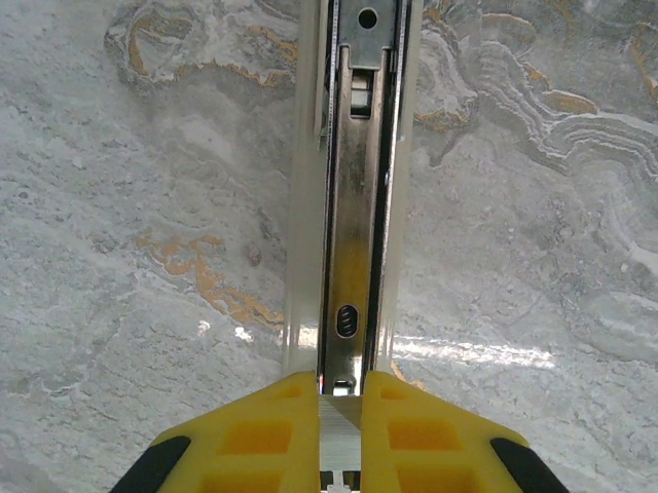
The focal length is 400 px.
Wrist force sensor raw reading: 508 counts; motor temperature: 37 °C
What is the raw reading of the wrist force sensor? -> 508 counts
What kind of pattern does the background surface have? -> A marble-like pattern with swirling veins
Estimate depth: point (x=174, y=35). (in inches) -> About 4.4 inches from the camera.
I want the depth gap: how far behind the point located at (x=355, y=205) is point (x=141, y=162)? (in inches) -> About 1.0 inches.
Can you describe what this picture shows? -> A yellow gripper is at the bottom of the view, in front of a long metal rail-like piece with a pale strip behind it, on a grey marbled surface.
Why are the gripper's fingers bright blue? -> They aren't blue; the gripper's fingers are yellow.
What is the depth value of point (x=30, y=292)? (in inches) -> That's 5.2 inches.
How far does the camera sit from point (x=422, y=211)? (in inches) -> It's roughly 5.0 inches from the lens.
